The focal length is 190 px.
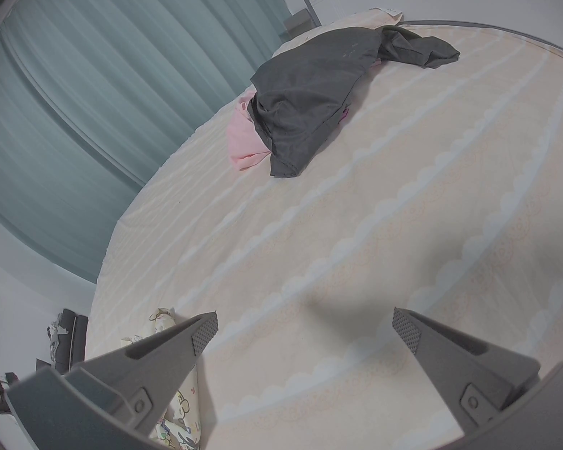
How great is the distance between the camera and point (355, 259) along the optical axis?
0.149 m

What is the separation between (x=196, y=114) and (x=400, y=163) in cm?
146.4

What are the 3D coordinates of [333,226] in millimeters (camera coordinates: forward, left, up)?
(177, -51, -2)

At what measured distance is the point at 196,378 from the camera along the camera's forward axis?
0.169m

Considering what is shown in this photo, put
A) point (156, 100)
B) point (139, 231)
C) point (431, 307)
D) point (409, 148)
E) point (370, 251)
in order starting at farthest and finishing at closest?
1. point (156, 100)
2. point (139, 231)
3. point (409, 148)
4. point (370, 251)
5. point (431, 307)

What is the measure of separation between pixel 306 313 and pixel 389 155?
0.185 meters

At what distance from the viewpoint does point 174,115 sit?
1.132 m

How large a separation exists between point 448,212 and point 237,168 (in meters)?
0.334

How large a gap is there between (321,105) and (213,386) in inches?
14.64

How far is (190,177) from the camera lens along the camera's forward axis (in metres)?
0.528

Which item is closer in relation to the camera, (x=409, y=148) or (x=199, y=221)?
(x=409, y=148)

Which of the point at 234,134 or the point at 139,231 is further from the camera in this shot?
the point at 139,231

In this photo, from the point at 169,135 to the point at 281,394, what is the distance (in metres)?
1.583

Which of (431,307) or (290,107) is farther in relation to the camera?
(290,107)

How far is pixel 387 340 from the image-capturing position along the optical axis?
0.105 metres

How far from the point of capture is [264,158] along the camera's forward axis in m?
0.325

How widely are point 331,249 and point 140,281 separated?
1.476 ft

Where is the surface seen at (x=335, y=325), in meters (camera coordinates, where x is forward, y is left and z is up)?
(0.131, -0.041, -0.079)

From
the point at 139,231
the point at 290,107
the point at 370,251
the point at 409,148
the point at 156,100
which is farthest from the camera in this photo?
the point at 156,100

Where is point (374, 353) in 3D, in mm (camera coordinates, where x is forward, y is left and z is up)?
(105, -63, -90)

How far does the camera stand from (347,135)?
0.774 ft

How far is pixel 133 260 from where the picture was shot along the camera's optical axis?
49.0cm

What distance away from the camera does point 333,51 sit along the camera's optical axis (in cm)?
29.9
